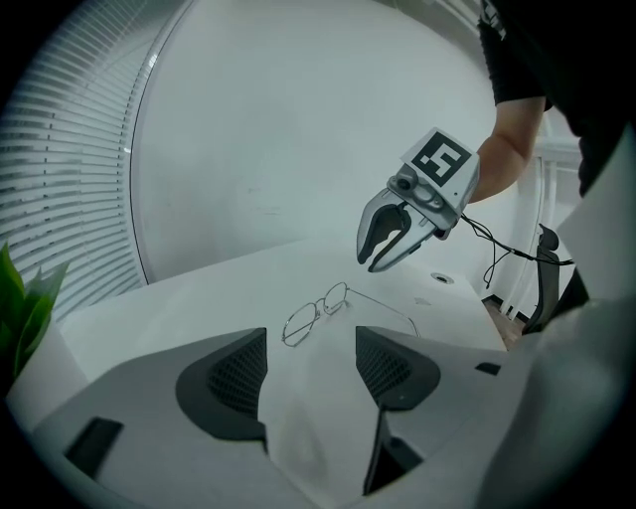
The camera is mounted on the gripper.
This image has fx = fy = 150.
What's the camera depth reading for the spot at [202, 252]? 57.8 cm
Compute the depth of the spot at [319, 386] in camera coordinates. 11.3 cm
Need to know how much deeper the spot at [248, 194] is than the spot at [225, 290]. 33.8 cm
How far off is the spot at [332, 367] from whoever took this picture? 13.3 cm
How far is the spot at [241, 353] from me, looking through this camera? 6.1 cm
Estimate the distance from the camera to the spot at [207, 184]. 52.1 cm
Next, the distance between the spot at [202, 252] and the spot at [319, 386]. 71.3 cm
